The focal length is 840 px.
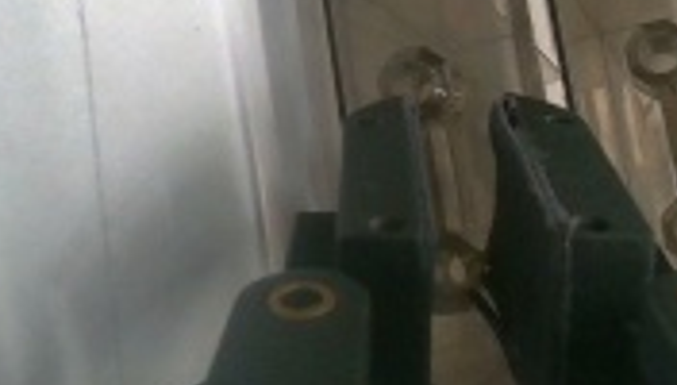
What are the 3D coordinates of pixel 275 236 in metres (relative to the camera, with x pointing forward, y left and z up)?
(0.104, 0.008, -0.005)

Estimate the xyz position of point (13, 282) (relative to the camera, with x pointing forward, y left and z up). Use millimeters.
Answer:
(76, 28, -8)

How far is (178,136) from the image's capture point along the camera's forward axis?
0.101 metres

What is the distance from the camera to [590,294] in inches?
2.87

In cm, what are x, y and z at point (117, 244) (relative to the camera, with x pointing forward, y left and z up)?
(8.9, 2.3, -0.5)

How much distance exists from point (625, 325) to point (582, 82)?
6.3cm

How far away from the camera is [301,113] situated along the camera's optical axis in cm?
11.9

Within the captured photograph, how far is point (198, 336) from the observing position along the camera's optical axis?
3.88 inches

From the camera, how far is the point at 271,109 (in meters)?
0.107

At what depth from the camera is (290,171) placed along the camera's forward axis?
109 mm

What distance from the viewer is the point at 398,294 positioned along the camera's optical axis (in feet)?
0.240

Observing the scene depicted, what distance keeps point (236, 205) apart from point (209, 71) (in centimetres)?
1.8

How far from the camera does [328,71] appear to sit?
0.128 m

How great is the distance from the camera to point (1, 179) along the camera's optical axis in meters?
0.077
